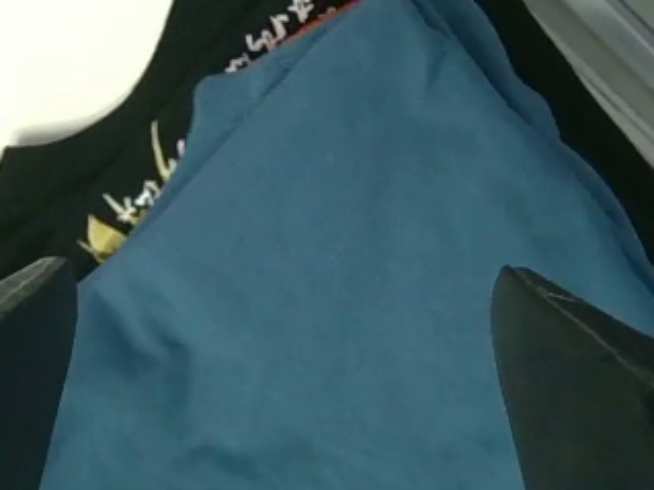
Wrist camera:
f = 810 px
How far from the spot at column 230, row 443 is the spot at column 357, row 124?
1. 0.187 metres 2. 0.128 metres
-> 2
How far from the spot at column 351, row 72 is the spot at column 13, row 439?
1. 0.140 metres 2. 0.339 metres 3. 0.218 metres
-> 1
How far from the spot at column 546, row 304 is the spot at column 138, row 23?
1. 0.125 metres 2. 0.412 metres 3. 0.227 metres
-> 3
which of the spot at column 351, row 72 and the spot at column 13, row 439 does the camera see from farther away
1. the spot at column 13, row 439 2. the spot at column 351, row 72
-> 2
